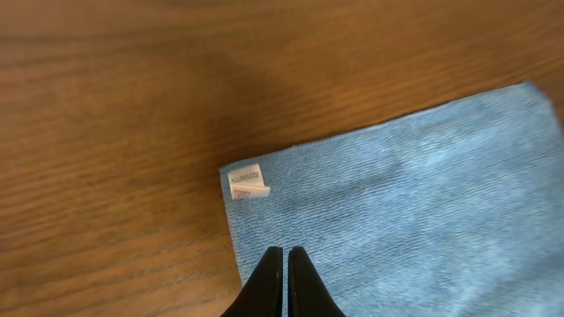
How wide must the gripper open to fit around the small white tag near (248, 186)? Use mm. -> Roughly 20 mm.
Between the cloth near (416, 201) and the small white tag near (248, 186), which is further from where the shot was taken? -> The cloth.
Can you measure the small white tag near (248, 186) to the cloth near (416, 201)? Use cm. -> Roughly 11.9 cm.
